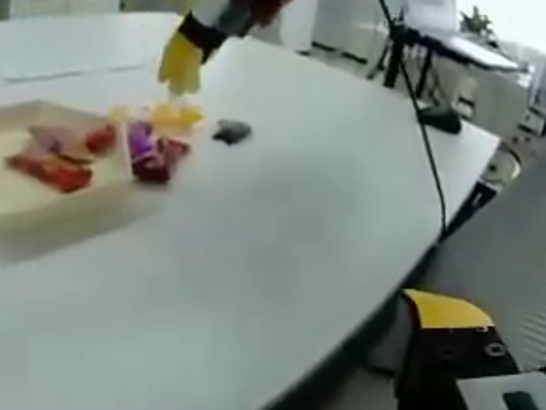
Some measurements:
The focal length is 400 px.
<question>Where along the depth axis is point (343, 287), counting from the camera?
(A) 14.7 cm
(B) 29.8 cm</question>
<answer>B</answer>
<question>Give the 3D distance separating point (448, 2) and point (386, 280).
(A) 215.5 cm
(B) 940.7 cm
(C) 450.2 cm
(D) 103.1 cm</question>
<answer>D</answer>
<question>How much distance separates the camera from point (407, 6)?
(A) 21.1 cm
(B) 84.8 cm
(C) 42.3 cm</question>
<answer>B</answer>
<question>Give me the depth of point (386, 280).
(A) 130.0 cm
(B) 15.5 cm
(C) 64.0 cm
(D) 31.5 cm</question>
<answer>D</answer>
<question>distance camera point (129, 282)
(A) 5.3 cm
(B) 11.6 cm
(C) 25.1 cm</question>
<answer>C</answer>
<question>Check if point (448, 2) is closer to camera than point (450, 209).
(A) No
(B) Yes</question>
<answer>A</answer>
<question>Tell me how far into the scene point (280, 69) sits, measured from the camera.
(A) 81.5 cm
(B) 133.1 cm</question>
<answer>A</answer>
